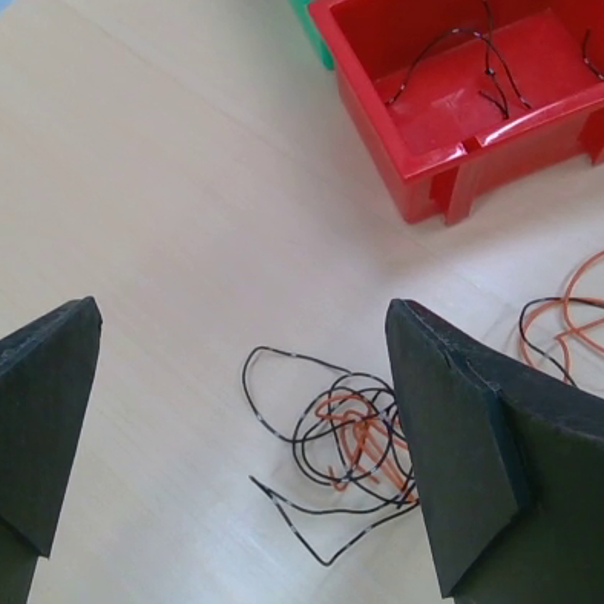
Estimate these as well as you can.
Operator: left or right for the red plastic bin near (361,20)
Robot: right
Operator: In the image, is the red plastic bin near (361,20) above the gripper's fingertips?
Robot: yes
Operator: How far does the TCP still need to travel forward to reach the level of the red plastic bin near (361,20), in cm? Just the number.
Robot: 22
